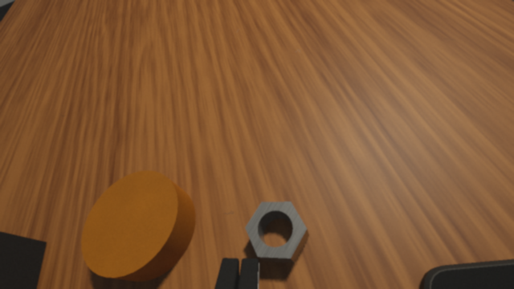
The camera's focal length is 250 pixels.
**Should the hand be moved left or right to match up with the cylinder? Reply in plain English.**
The cylinder? left.

**Does the extended centerline of the gripper come within 51 mm of pixel x=196, y=93?**
no

**Camera frame question: should the TCP go up or down to point at the cylinder? Reply in plain English.**
I'd say up.

**From the TCP, which is closer: pixel x=246, y=124 or the nut? Reply in plain English.**
The nut is closer.

**What direction, left or right, puts the gripper in line with pixel x=264, y=22? Reply in plain English.**
Pixel x=264, y=22? right.

**How much approach distance remains between the fingertips and the cylinder in millimeters? Reply in plain English.**
16 mm in the pointing direction.

**wrist cam says up or down from the gripper axis for pixel x=264, y=22? Reply in plain English.**
That's a move up.

**What depth would a depth sensor at the camera report for pixel x=264, y=22 in millimeters? Reply in plain English.**
About 235 mm from the camera.

